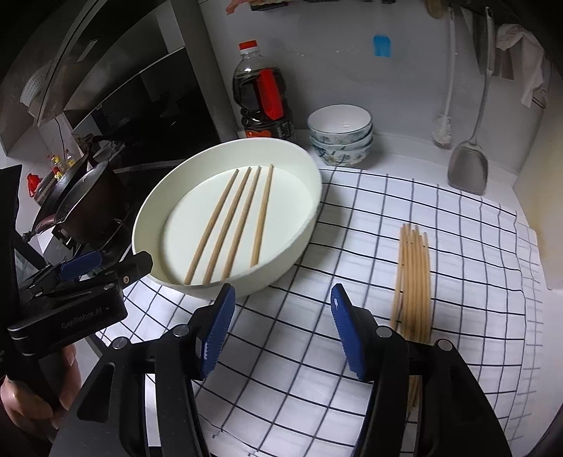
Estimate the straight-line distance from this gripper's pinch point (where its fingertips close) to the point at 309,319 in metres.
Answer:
0.128

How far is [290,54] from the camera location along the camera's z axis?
0.304m

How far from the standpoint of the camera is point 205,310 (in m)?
0.092

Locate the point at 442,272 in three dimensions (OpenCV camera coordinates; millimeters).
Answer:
(218, 45, 234)

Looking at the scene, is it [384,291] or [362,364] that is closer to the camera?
[362,364]

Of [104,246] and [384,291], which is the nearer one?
[384,291]

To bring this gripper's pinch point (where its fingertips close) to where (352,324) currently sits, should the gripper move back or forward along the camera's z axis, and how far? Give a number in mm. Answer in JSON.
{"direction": "back", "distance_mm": 47}

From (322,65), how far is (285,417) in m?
0.541

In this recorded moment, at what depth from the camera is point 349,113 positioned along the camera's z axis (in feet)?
1.119

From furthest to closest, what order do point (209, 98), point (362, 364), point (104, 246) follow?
point (209, 98), point (104, 246), point (362, 364)

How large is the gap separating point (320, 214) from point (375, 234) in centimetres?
9.0

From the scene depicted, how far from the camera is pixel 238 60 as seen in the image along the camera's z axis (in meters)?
0.336

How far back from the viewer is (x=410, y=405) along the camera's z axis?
0.151 metres

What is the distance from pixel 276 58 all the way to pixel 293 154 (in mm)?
227

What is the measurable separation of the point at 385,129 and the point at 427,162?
11.4cm

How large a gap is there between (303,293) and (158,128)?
540mm

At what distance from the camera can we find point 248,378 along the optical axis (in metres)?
0.205

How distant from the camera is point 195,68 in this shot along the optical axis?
0.985 ft

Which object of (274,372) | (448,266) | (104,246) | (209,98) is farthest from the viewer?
(209,98)

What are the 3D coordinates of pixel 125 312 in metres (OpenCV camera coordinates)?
(-0.083, 0.038, 0.088)

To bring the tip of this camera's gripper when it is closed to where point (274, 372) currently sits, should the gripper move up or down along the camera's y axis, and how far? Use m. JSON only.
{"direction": "down", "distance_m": 0.110}

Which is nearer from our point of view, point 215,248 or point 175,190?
point 215,248

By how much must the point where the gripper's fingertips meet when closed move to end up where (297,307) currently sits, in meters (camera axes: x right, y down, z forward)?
(0.017, 0.045, 0.121)

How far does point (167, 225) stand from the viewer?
0.347 meters

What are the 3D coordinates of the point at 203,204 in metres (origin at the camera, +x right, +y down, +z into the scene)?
(-0.138, -0.062, 0.360)

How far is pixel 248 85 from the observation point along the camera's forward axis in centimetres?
29.7

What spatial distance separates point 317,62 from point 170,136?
399mm
